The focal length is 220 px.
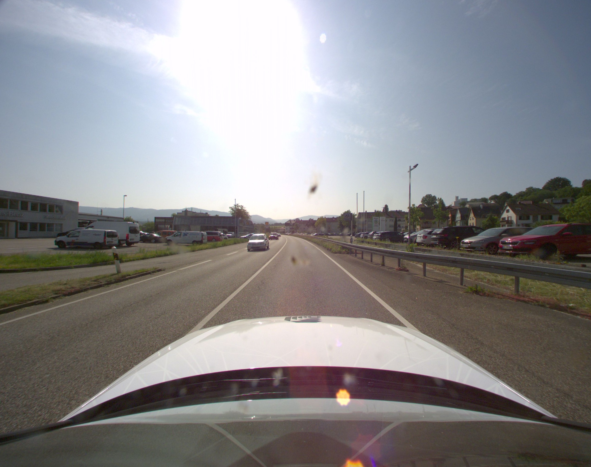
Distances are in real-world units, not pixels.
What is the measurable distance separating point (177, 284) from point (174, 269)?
11.0 feet

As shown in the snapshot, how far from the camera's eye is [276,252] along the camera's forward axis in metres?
18.2

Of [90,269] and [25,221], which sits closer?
[90,269]

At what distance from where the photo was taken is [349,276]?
7.63m

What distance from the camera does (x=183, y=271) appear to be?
30.8 feet

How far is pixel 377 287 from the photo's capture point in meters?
6.02

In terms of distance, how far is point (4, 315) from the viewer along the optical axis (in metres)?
4.45

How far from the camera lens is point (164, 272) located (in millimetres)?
9211

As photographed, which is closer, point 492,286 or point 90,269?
point 492,286

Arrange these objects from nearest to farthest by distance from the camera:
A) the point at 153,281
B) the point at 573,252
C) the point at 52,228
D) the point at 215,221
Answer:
1. the point at 153,281
2. the point at 573,252
3. the point at 52,228
4. the point at 215,221

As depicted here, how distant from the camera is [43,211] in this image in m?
38.4

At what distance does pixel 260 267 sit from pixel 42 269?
32.2 ft

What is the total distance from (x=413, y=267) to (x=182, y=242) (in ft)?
89.0

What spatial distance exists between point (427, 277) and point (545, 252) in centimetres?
601

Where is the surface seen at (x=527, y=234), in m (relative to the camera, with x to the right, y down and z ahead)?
(10.24, 0.10, 9.92)

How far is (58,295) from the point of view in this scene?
552 centimetres

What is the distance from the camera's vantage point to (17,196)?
32.1 meters

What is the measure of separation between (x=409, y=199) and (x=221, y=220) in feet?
206

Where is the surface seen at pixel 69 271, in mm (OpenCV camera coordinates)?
(-10471, 1759, 10059)

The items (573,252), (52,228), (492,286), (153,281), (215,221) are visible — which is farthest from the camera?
(215,221)

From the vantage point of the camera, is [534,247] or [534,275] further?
[534,247]

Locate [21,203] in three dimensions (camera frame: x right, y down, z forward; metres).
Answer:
(-40.99, -4.22, 32.63)

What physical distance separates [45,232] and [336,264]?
1970 inches
